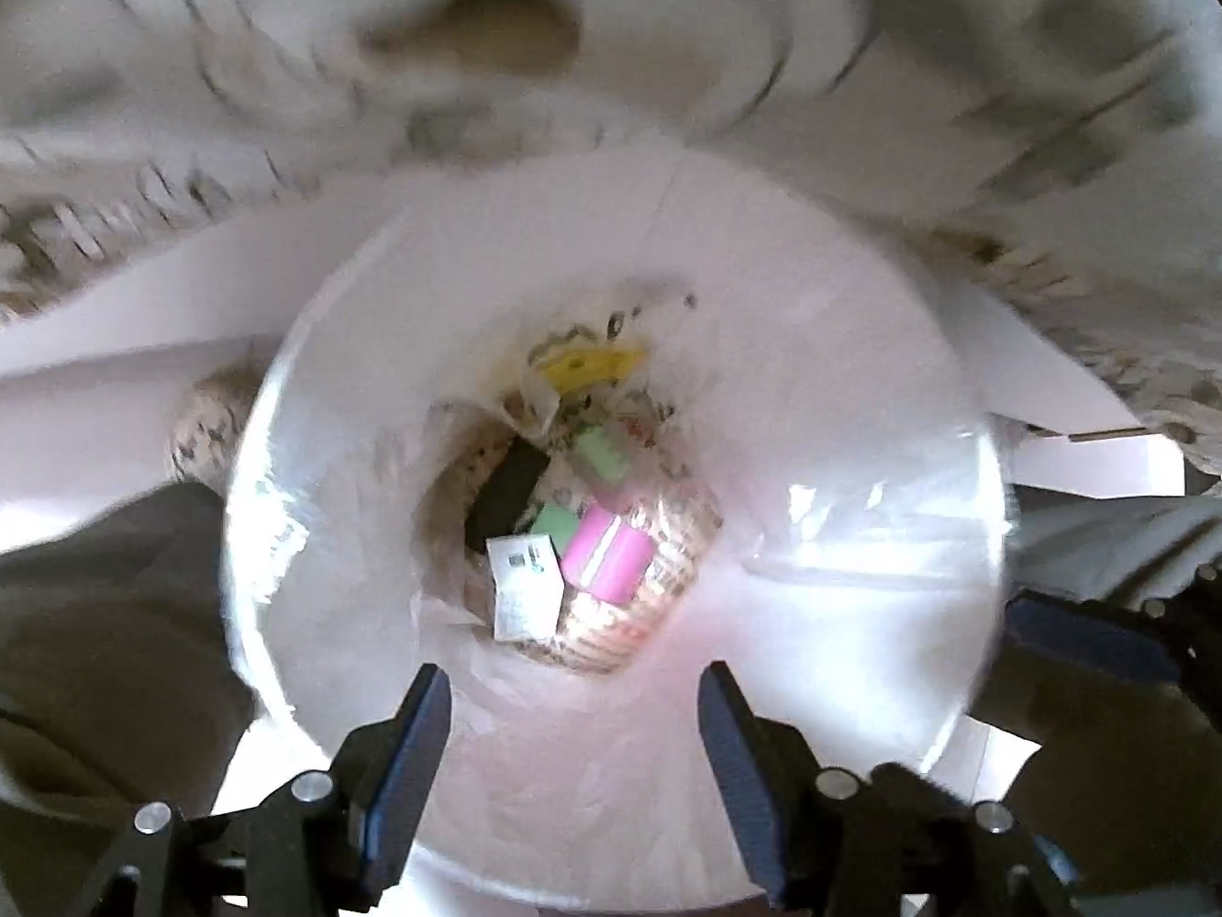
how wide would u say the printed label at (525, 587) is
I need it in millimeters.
48 mm
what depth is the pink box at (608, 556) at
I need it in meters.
0.39 m
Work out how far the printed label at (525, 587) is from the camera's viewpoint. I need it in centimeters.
38 cm
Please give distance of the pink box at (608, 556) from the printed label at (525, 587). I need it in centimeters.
6 cm
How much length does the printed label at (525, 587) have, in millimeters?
74 mm
